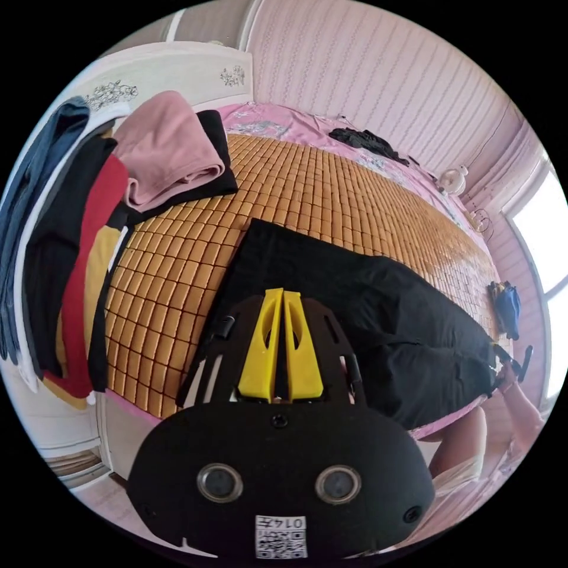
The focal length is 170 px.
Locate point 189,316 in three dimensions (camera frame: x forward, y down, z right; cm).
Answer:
(22.0, 4.0, -14.3)

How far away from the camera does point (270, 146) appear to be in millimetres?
481

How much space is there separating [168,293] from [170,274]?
34 millimetres

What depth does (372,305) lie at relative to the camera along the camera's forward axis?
10.86 inches

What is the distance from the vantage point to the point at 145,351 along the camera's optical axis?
186 millimetres

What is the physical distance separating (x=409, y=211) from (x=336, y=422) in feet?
2.357

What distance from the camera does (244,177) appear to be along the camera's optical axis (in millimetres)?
364

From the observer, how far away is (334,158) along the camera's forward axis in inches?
20.68

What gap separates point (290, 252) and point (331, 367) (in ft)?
0.788

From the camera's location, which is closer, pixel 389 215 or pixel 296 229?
pixel 296 229

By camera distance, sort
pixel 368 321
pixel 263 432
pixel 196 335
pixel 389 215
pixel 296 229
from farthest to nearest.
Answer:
pixel 389 215
pixel 296 229
pixel 368 321
pixel 196 335
pixel 263 432

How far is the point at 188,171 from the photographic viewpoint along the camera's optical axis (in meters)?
0.234

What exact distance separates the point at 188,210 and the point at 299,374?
0.376m

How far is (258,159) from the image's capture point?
0.421 m

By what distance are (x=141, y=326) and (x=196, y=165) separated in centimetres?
30.0

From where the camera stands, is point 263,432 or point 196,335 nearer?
point 263,432

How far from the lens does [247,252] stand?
10.73 inches

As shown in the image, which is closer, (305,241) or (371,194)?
(305,241)

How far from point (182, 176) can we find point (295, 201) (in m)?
0.249

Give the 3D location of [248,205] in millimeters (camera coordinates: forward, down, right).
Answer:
(325, -180, -80)

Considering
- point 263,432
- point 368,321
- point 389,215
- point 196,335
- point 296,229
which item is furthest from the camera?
point 389,215

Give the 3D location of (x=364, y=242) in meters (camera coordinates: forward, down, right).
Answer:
(0.346, -0.108, 0.179)

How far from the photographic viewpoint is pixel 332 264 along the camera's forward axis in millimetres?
293
